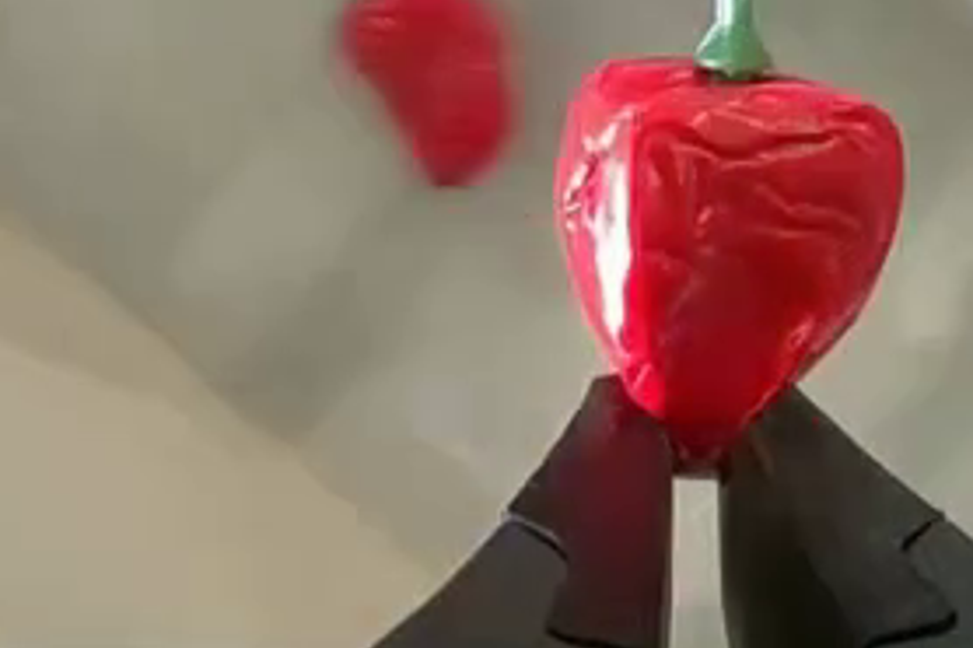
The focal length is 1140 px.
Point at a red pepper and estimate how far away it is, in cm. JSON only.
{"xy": [729, 246], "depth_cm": 9.0}
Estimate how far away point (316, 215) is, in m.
0.199
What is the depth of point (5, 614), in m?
0.133
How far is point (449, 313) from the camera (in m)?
0.195
